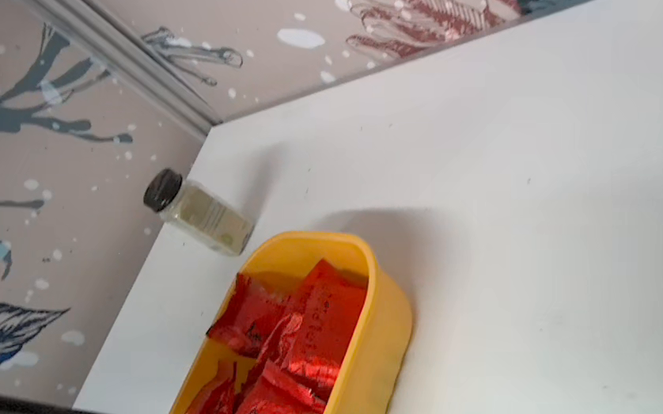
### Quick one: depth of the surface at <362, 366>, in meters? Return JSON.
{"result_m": 0.345}

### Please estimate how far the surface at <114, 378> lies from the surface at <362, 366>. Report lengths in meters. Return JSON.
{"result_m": 0.408}

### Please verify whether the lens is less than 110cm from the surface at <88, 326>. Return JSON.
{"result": true}

